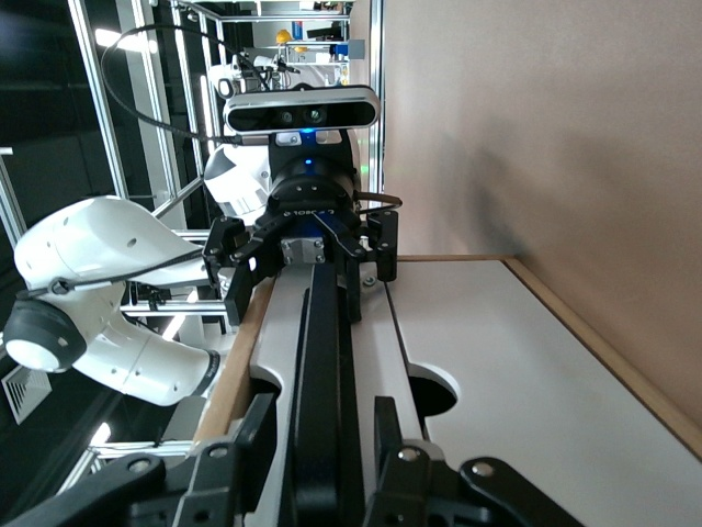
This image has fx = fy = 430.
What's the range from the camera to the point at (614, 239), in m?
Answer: ~0.225 metres
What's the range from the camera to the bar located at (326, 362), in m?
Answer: ~0.166 metres
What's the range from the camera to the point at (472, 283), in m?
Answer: ~0.300 metres
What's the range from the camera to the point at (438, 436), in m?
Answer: ~0.168 metres
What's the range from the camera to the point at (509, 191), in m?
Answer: ~0.363 metres
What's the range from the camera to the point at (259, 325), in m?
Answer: ~0.240 metres
